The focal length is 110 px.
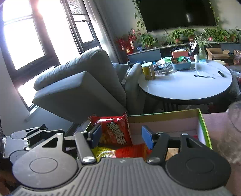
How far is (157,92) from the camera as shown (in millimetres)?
626

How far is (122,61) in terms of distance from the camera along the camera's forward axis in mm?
2240

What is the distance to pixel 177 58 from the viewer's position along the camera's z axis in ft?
2.795

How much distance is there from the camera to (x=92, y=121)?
0.276m

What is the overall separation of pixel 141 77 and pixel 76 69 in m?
0.558

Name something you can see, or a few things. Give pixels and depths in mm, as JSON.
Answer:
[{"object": "green-rimmed box", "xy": [203, 126], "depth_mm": 165}, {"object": "small red snack bag", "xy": [116, 133], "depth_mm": 251}]

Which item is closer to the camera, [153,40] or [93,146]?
[93,146]

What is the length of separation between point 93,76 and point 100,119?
0.887 feet

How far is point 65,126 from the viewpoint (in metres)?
1.158

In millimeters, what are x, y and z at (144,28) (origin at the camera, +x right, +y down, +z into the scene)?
(456, -1447, 1891)

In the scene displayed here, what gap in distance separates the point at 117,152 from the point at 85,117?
508mm

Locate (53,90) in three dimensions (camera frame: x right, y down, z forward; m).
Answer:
(-0.325, -0.042, 0.460)

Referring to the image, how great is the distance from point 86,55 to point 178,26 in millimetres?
2129

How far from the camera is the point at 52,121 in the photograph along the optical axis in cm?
100.7

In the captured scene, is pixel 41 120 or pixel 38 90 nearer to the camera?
pixel 38 90

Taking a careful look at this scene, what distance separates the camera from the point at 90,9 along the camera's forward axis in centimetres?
157.8

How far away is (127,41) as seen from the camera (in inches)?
80.45
